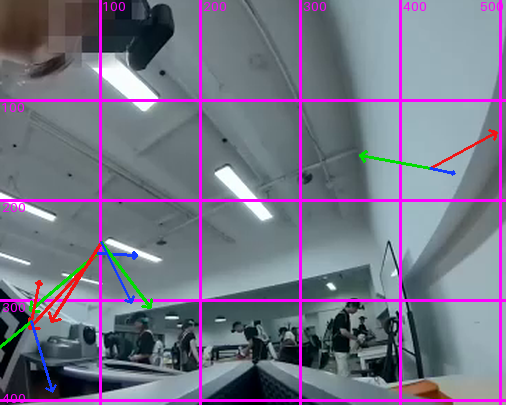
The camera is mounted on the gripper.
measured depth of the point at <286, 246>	4.16 m
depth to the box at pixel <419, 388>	0.46 m
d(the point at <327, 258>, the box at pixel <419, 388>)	3.28 m
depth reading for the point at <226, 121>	2.37 m
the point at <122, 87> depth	1.49 m
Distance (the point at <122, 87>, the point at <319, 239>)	3.71 m
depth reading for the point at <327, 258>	3.63 m
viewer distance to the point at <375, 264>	3.17 m
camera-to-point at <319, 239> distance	3.91 m
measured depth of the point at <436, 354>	1.16 m
